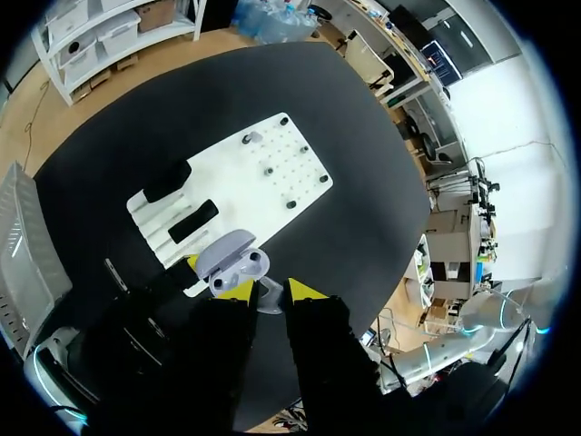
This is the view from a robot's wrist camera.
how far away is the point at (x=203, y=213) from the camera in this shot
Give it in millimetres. 212
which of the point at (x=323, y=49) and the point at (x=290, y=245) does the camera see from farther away point at (x=323, y=49)
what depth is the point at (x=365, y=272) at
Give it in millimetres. 353
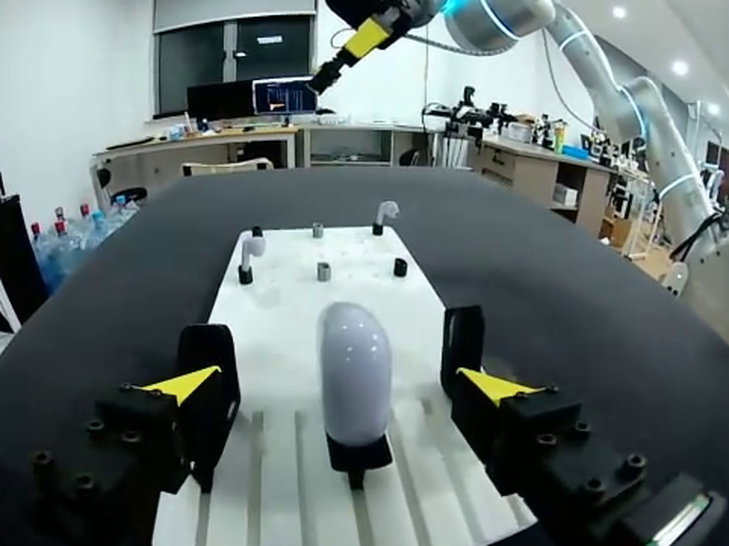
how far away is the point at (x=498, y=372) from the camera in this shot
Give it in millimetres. 172
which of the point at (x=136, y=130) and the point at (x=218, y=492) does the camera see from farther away point at (x=136, y=130)
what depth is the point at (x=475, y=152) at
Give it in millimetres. 2023
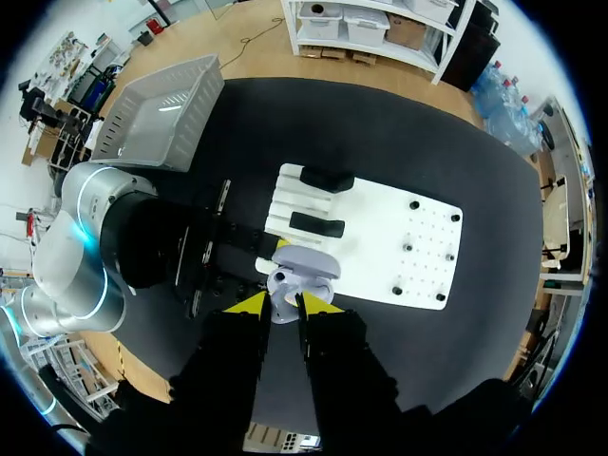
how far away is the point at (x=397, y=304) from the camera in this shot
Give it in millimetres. 238
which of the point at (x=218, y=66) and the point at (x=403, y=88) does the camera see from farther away point at (x=403, y=88)
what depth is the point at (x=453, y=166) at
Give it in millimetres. 247
